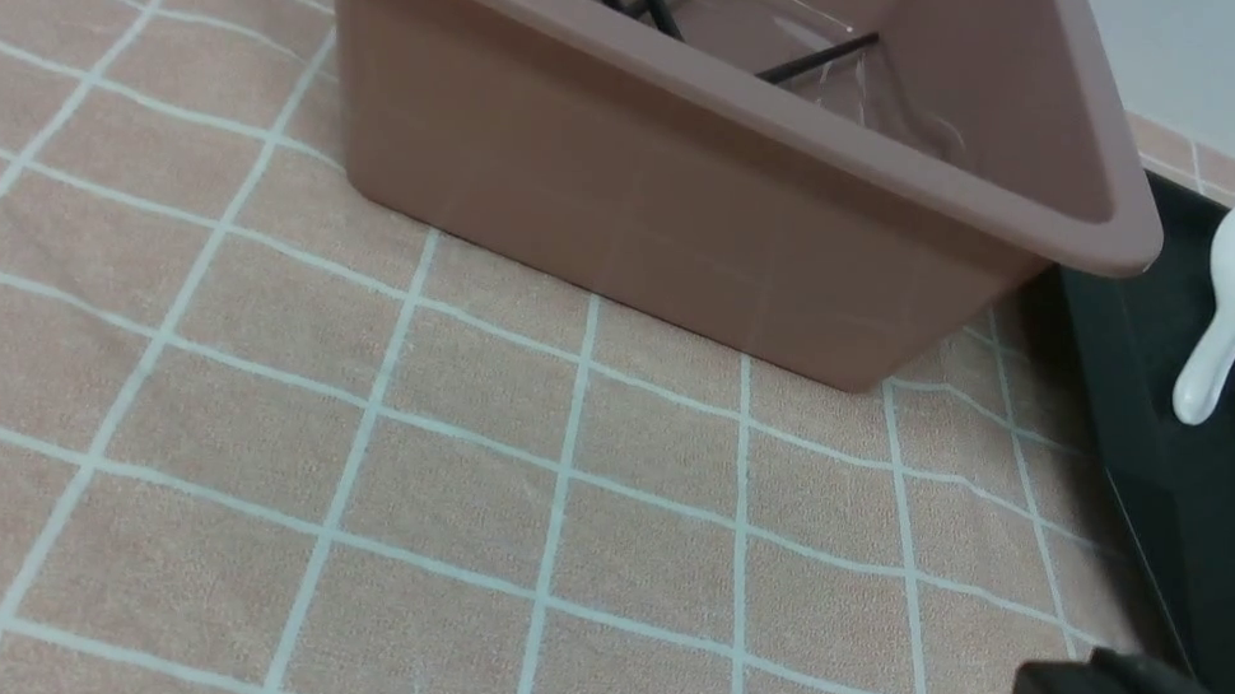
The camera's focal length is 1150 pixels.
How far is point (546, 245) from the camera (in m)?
0.308
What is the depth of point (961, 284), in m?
0.286
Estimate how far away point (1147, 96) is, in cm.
56.9
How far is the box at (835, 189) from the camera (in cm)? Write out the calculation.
Real size: about 20.5 cm
Opposite edges: (357, 189), (1149, 189)
Size in pixels = 1149 - 357 = 792 px
Depth = focal length * real size / size in pixels = 1150 * 20.5 / 792 = 29.8 cm
